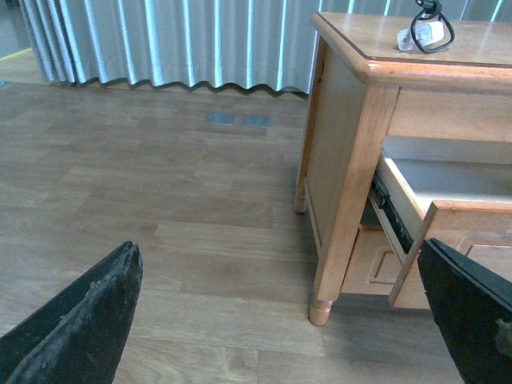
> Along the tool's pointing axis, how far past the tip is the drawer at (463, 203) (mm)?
About 184 millimetres
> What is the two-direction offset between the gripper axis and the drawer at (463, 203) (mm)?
191 millimetres right, 103 millimetres down
